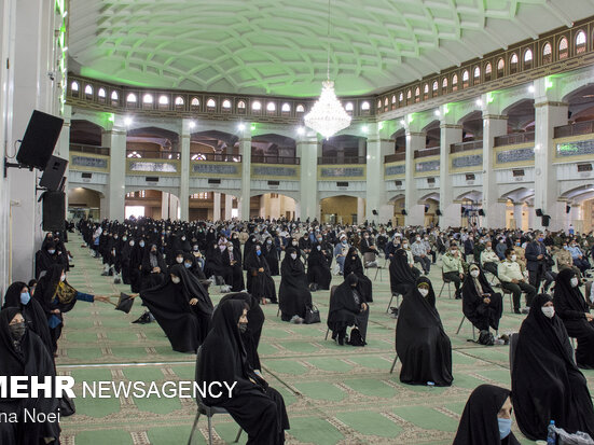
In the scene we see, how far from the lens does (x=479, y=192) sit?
89.9ft

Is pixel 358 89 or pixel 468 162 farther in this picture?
pixel 358 89

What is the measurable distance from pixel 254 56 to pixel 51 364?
2973 cm

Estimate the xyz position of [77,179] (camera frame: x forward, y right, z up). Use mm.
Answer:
(30302, -10881, 2133)

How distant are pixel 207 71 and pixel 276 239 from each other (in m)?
16.8

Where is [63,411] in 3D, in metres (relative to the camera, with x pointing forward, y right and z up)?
(4.40, -1.68, -1.35)

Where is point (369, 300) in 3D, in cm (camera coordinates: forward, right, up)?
(1025, 120, -129)

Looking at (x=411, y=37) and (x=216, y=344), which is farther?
(x=411, y=37)

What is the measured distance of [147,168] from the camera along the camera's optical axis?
106 feet

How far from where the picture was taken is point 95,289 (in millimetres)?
11651

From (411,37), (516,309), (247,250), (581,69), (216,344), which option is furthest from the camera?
(411,37)

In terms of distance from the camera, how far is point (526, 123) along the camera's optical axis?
29.2 meters

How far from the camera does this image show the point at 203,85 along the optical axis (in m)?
33.0

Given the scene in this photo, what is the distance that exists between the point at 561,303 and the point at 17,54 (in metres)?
7.60

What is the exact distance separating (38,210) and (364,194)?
24.0 m

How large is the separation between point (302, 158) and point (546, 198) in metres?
15.5

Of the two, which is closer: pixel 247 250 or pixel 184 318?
pixel 184 318

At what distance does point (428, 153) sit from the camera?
96.0 feet

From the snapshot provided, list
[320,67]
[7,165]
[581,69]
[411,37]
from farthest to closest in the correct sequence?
[320,67], [411,37], [581,69], [7,165]

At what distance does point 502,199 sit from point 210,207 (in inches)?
888

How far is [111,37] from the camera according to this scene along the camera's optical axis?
26455 mm

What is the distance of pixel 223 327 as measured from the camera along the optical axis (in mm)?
3621

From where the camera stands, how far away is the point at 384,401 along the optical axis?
16.6ft
